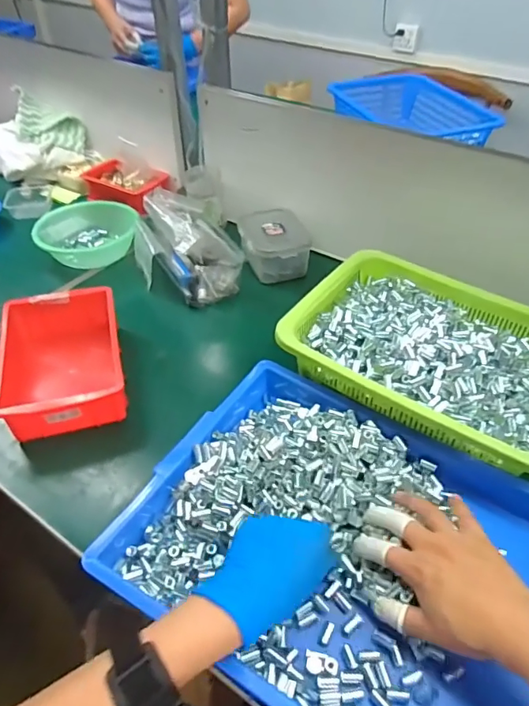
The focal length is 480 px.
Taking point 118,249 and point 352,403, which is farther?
point 118,249

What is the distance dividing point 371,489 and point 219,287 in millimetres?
374

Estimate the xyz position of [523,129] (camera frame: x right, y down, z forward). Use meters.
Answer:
(0.916, -0.790, 1.709)

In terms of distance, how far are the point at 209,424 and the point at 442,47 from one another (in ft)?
6.43

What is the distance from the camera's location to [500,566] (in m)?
0.37

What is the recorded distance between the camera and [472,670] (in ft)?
1.24

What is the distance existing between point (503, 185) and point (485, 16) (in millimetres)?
1367

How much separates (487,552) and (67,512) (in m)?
0.39

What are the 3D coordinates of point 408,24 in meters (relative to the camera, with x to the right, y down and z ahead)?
(0.547, -1.244, 1.830)

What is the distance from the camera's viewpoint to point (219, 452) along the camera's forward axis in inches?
18.92

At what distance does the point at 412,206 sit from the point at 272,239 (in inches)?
12.06

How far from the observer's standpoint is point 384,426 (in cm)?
51.6

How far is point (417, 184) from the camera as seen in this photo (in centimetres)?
86.0

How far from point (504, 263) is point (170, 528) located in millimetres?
715

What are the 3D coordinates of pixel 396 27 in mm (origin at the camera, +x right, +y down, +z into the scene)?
(507, -1248, 1850)

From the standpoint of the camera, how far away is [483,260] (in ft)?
2.83

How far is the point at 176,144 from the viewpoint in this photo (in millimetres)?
862

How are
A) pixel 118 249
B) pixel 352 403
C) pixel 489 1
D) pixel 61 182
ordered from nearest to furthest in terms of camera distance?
1. pixel 352 403
2. pixel 118 249
3. pixel 61 182
4. pixel 489 1

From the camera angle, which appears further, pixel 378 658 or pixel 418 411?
pixel 418 411

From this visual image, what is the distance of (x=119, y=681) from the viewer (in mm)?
303

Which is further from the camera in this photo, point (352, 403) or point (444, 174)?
point (444, 174)

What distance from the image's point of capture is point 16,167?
0.97m

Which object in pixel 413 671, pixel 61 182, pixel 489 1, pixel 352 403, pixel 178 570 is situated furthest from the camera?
pixel 489 1
